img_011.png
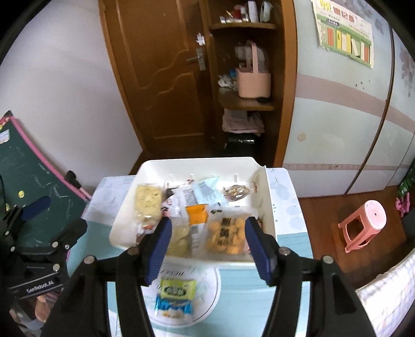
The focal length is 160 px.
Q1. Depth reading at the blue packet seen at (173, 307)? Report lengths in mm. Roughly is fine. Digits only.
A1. 212

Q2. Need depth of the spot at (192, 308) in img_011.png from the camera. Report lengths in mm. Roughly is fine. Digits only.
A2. 224

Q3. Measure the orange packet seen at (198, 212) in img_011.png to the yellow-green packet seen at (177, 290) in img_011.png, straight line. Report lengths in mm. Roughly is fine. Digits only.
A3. 168

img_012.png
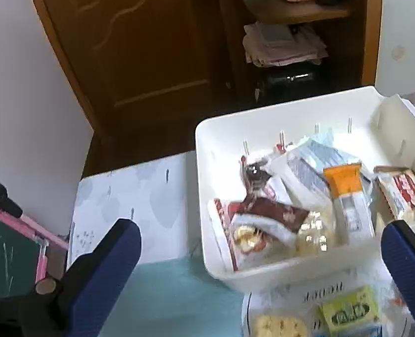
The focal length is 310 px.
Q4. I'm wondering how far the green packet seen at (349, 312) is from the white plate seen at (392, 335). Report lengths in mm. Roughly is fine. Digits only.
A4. 63

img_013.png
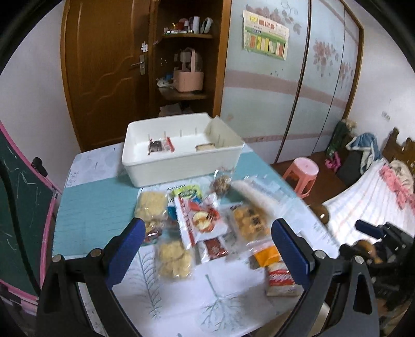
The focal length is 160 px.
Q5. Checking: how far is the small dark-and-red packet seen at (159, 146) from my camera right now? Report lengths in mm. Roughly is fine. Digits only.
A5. 505

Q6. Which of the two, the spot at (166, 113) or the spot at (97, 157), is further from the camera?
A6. spot at (166, 113)

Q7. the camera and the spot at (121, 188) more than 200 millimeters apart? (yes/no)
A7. yes

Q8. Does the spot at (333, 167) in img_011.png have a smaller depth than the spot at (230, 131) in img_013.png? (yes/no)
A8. no

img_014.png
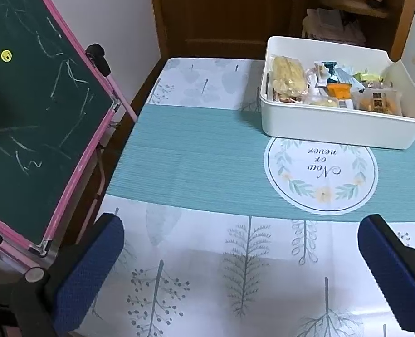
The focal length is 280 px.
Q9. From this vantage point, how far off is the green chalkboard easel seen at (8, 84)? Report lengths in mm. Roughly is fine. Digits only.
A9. 474

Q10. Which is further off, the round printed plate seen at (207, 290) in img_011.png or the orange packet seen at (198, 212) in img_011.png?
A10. orange packet

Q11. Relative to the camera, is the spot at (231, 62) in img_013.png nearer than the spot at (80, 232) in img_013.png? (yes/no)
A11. no

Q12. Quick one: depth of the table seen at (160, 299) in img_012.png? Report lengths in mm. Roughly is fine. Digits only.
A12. 370

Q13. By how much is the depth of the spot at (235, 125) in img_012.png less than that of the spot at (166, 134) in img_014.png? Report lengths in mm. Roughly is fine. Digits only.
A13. 69

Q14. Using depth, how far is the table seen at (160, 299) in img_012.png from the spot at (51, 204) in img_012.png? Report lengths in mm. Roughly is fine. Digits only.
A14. 992

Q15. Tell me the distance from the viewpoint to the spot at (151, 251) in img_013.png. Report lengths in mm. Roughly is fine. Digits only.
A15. 265

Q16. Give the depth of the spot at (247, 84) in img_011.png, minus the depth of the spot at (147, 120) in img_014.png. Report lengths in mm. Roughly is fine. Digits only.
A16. 141

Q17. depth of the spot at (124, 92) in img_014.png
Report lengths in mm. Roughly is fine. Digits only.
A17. 1423

